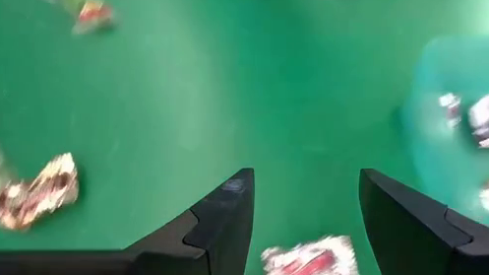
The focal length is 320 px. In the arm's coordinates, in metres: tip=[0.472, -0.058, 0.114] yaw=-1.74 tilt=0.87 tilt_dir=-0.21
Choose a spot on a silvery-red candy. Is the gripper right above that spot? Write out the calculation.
Silvery-red candy: at (310, 266)
Spot straight below the gripper: (294, 244)
Offset right in the picture ≈ 0.008 m
Offset up in the picture ≈ -0.014 m
Picture right, in the arm's axes = (cos(yaw), sin(yaw)) = (cos(-1.74), sin(-1.74)) = (-0.168, -0.986)
Picture up, in the arm's axes = (-sin(yaw), cos(yaw)) = (0.986, -0.168)
Move = offset right × picture right + offset up × picture up = 0.008 × (-0.168, -0.986) + (-0.014) × (0.986, -0.168) = (-0.015, -0.006) m
Goal = tip + move = (0.472, -0.058) + (-0.015, -0.006) = (0.457, -0.064) m
Length of the move = √((-0.015)² + (-0.006)²) = 0.016 m
Lined up (within 0.02 m)? 0.016 < 0.02, so yes
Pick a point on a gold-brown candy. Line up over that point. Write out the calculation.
Gold-brown candy: at (35, 191)
Spot straight below the gripper: (294, 244)
Offset right in the picture ≈ -0.165 m
Offset up in the picture ≈ 0.028 m
Picture right, in the arm's axes = (cos(yaw), sin(yaw)) = (cos(-1.74), sin(-1.74)) = (-0.168, -0.986)
Picture up, in the arm's axes = (-sin(yaw), cos(yaw)) = (0.986, -0.168)
Move = offset right × picture right + offset up × picture up = -0.165 × (-0.168, -0.986) + 0.028 × (0.986, -0.168) = (0.055, 0.158) m
Goal = tip + move = (0.472, -0.058) + (0.055, 0.158) = (0.527, 0.100) m
Length of the move = √(0.055² + 0.158²) = 0.167 m
Lined up before moving (within 0.02 m)? 0.167 ≥ 0.02, so no
